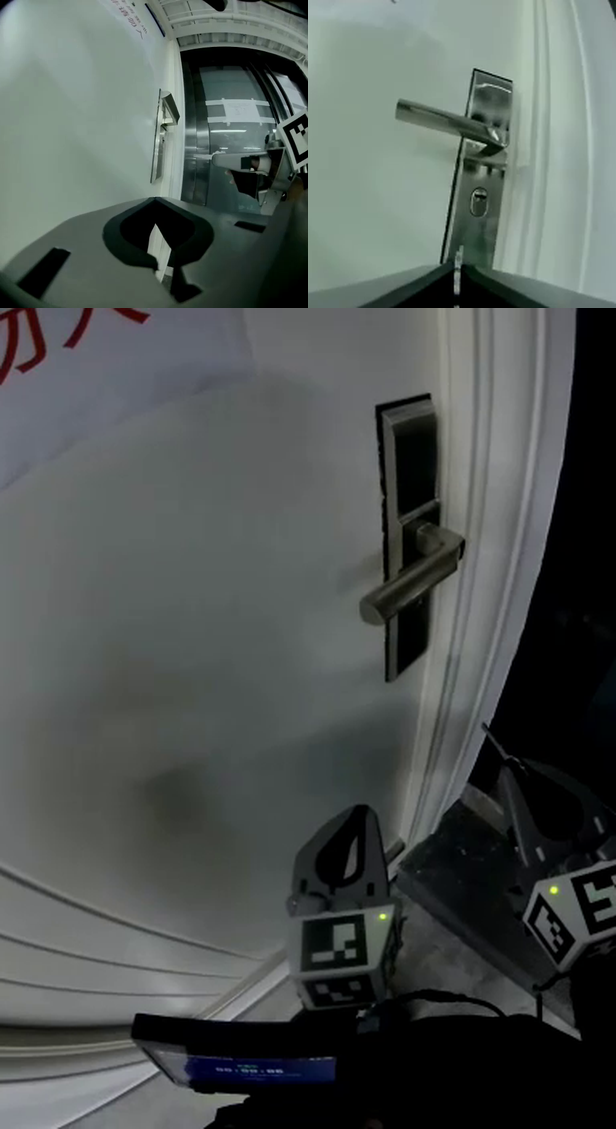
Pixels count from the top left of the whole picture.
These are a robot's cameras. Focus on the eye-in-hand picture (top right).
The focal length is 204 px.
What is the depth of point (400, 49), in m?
0.285
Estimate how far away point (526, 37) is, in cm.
34.6
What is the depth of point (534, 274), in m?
0.236
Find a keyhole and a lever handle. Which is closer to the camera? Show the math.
Keyhole: at (477, 205), depth ≈ 26.2 cm
Lever handle: at (442, 120), depth ≈ 21.0 cm
Compare the depths: 21.0 < 26.2
Answer: lever handle
